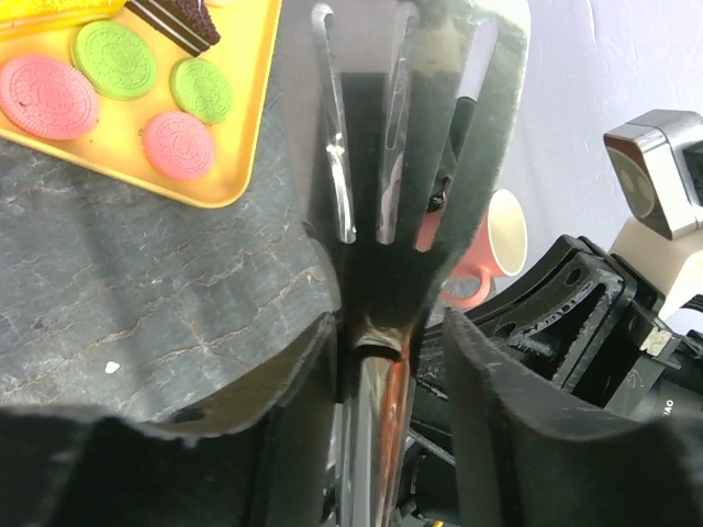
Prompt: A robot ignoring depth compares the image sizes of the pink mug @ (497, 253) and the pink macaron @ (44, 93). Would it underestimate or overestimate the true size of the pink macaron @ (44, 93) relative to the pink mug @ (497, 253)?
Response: overestimate

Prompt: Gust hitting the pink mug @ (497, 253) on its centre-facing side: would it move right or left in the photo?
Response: right

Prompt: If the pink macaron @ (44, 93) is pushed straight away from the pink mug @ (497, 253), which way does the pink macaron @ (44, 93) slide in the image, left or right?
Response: left

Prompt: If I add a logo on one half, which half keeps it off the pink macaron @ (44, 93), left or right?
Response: right

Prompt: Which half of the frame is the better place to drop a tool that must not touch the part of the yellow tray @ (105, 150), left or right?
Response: right

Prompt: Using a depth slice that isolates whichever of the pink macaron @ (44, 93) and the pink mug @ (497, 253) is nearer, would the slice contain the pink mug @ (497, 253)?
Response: no

